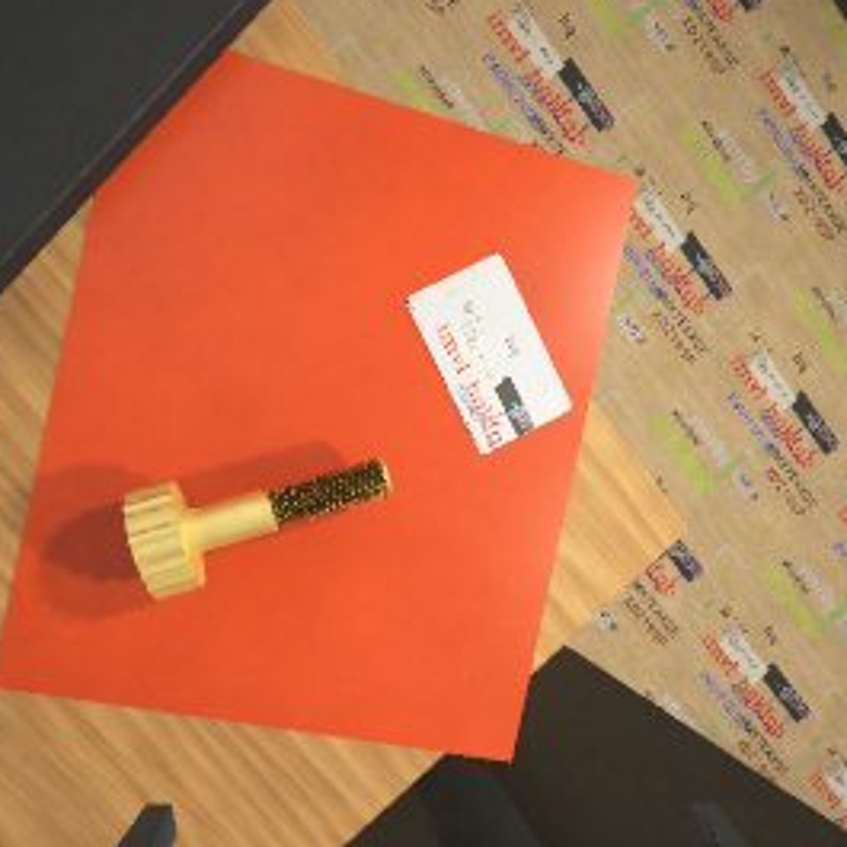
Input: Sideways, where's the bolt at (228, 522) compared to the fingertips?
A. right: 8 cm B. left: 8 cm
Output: B.
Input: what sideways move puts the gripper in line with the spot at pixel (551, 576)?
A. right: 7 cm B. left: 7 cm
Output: A.
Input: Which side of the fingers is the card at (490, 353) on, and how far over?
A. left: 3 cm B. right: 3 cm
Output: B.
